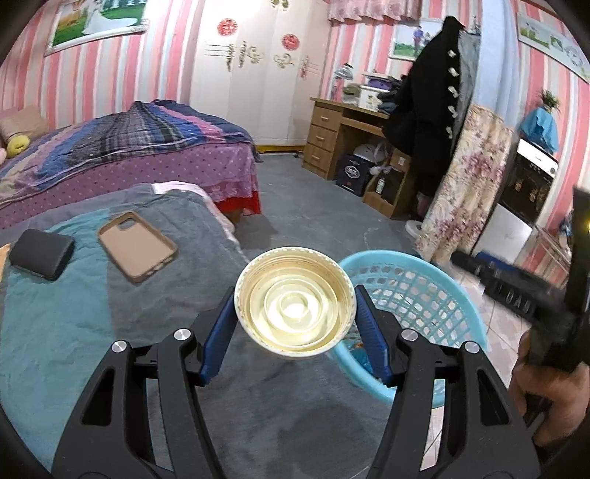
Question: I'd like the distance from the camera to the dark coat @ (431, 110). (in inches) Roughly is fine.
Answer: About 39 in from the camera.

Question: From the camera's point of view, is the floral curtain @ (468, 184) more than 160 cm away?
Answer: nope

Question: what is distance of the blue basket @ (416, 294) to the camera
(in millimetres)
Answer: Around 349 mm.

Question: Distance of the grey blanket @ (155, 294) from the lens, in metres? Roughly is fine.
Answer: The camera is 0.20 m from the grey blanket @ (155, 294).

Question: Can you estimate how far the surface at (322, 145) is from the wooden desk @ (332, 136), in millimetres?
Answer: Roughly 156 mm in a straight line.

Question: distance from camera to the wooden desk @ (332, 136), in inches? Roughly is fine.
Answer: I'd say 74 in.

